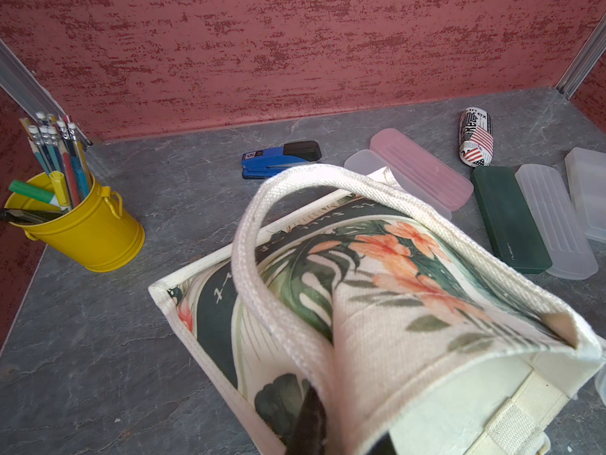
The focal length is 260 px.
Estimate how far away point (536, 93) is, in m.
0.675
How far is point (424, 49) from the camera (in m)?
0.568
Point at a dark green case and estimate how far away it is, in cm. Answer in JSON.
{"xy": [514, 236], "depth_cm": 41.9}
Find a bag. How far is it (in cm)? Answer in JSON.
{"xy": [399, 307], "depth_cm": 8.2}
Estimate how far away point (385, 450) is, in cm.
6.1
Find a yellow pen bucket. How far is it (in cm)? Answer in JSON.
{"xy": [96, 234], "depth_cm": 35.2}
